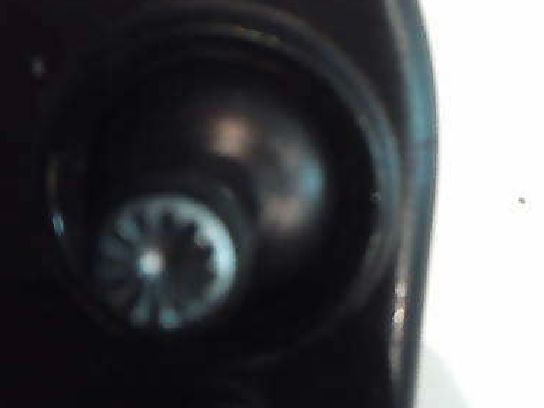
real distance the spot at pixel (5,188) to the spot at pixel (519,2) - 3 inches
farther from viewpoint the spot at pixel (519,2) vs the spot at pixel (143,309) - the spot at pixel (519,2)
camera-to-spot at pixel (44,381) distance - 3 inches
